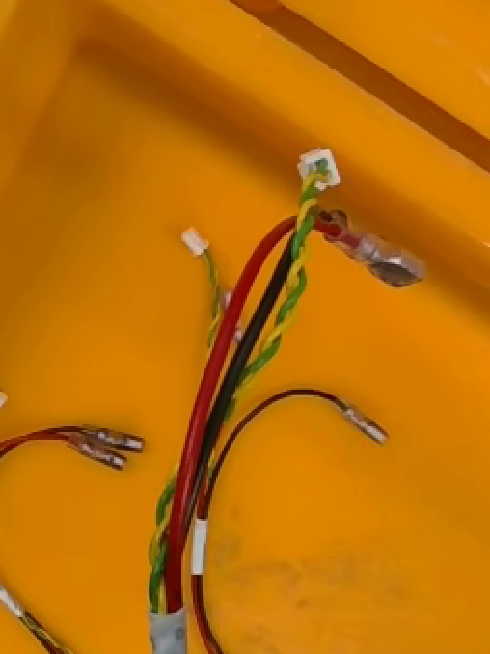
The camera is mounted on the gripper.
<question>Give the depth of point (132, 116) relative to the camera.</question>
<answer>The camera is separated from point (132, 116) by 0.245 m.</answer>
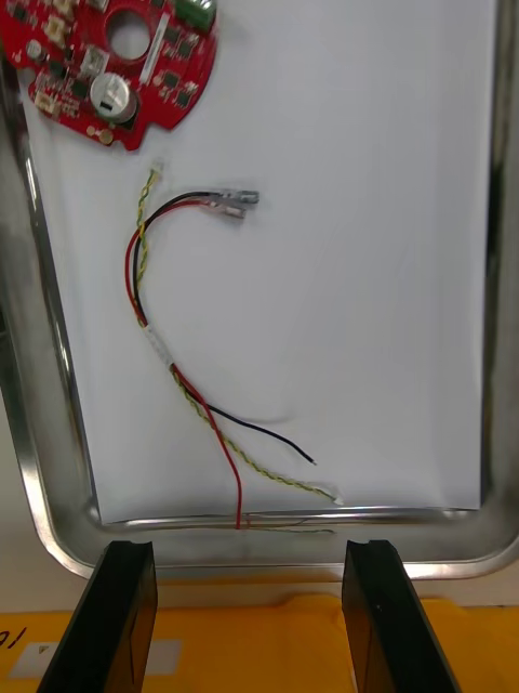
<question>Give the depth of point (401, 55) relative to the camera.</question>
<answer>The camera is separated from point (401, 55) by 0.184 m.</answer>
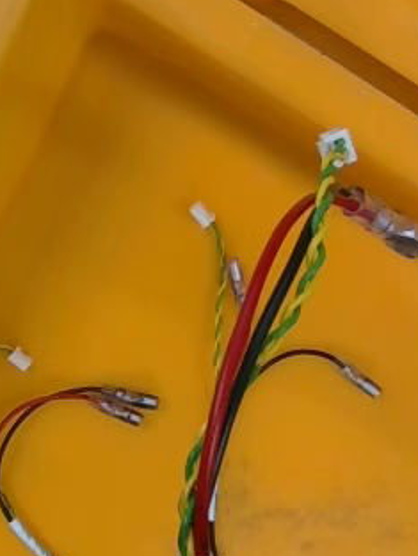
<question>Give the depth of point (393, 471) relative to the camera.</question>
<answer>The camera is separated from point (393, 471) by 0.274 m.</answer>
